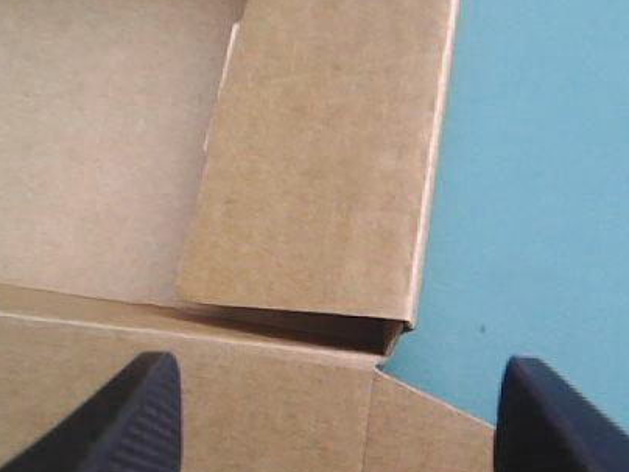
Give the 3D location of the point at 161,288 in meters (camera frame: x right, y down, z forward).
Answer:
(-0.066, 0.023, 0.336)

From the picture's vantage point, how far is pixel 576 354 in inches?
12.73

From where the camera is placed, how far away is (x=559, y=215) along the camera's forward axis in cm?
34.2

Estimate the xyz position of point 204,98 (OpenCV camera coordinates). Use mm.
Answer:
(-52, -65, 361)

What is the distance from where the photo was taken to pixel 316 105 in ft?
0.86

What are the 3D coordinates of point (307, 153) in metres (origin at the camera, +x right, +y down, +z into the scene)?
(-0.002, -0.028, 0.258)

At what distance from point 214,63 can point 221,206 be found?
0.387 feet

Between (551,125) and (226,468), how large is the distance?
0.23 meters

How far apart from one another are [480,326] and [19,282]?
198mm

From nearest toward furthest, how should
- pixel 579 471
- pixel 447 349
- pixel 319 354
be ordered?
pixel 579 471
pixel 319 354
pixel 447 349

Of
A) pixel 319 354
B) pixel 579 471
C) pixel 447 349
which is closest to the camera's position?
pixel 579 471

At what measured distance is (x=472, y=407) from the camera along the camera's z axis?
31.8 cm

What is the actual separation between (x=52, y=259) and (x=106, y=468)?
26.7 centimetres

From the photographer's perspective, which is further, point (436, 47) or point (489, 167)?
point (489, 167)

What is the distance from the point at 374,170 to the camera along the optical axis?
24.1 cm

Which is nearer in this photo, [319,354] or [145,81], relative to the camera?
[319,354]

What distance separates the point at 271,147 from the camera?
0.882 ft

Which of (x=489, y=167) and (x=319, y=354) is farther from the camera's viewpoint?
(x=489, y=167)

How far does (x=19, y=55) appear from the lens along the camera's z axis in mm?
369

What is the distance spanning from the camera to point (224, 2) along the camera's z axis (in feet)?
1.23

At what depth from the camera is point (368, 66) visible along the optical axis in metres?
0.26

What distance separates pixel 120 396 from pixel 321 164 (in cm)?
16.0

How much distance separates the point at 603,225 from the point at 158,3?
0.23m
